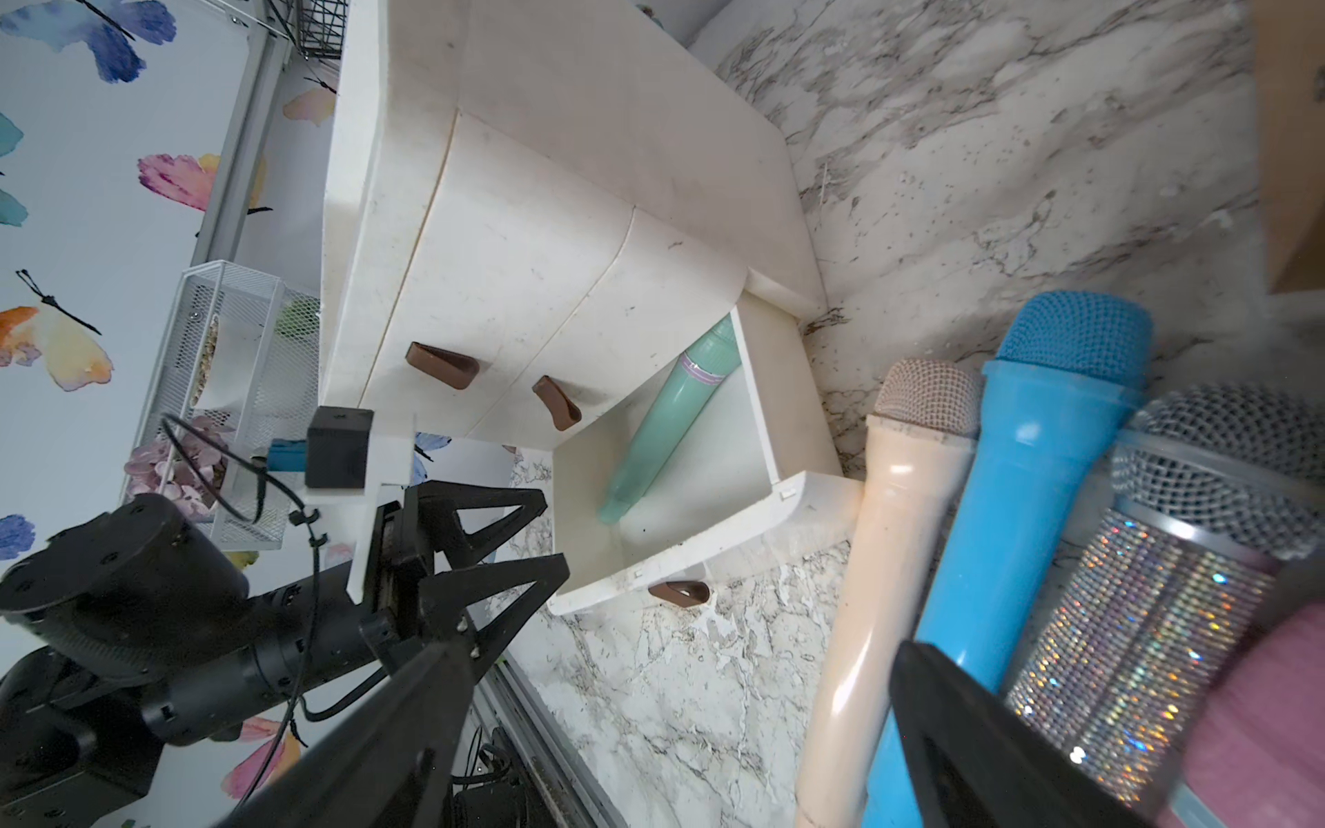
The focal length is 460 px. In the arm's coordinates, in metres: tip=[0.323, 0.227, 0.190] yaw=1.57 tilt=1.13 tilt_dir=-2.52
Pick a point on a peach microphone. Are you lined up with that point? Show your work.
Peach microphone: pixel (896, 517)
Going straight down, the gripper lands at: (964, 641)
Error right in the picture: about -0.018 m
Error up in the picture: about 0.047 m
Picture right, in the arm's axes = (cos(yaw), sin(yaw)) = (cos(1.57), sin(1.57)) = (0.001, 1.000)
Picture up, in the arm's axes = (-sin(yaw), cos(yaw)) = (-1.000, 0.001)
Move = error right * picture right + error up * picture up = -0.018 * (0.001, 1.000) + 0.047 * (-1.000, 0.001) = (-0.047, -0.018) m
Goal = tip + move = (0.323, 0.227) + (-0.047, -0.018) = (0.276, 0.209) m
Distance to move = sqrt((-0.047)^2 + (-0.018)^2) = 0.050 m
Lined up (within 0.02 m)? 0.050 >= 0.02, so no
